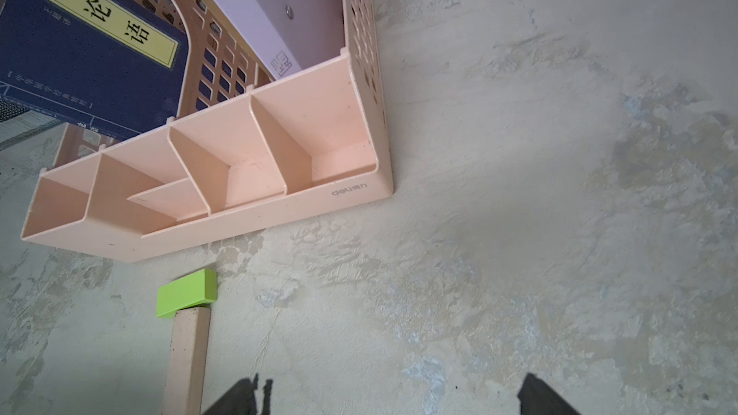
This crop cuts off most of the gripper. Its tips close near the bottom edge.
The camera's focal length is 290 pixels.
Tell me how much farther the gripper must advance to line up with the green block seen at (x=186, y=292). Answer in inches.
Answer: 7in
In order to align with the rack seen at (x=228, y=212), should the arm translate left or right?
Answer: left
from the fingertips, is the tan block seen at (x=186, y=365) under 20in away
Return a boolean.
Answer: true
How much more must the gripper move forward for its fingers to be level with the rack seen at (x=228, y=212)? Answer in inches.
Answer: 7in
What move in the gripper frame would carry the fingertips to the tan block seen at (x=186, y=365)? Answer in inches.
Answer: 7in left, then 5in down, then 5in forward
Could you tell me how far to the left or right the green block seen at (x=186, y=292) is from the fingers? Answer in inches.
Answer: 8in left
